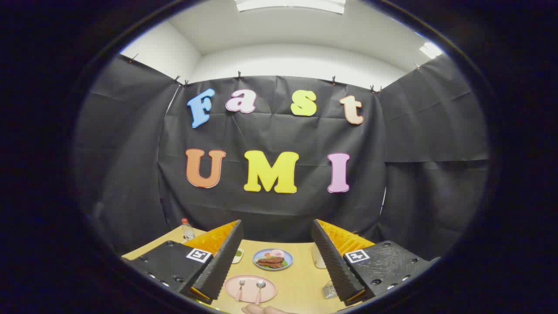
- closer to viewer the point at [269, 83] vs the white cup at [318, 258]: white cup at [318, 258]
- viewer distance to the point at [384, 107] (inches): 35.3
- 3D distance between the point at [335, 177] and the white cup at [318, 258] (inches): 24.1
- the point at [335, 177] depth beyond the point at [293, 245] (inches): 7.2
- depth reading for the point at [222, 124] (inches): 36.9
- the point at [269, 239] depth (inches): 33.2
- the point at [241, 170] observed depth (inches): 35.5
